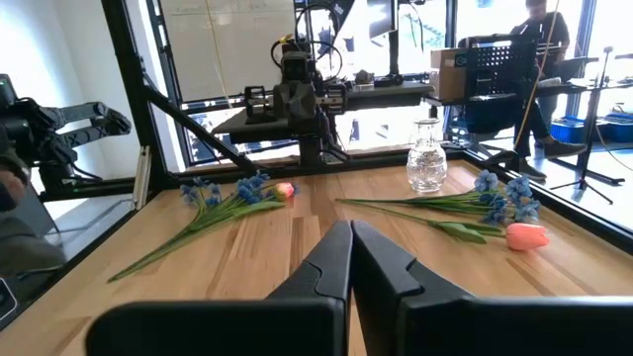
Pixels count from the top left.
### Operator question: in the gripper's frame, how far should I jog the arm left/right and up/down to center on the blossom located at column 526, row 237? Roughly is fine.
24 centimeters to the right, then 15 centimeters down

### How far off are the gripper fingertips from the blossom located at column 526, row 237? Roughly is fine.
38 centimeters

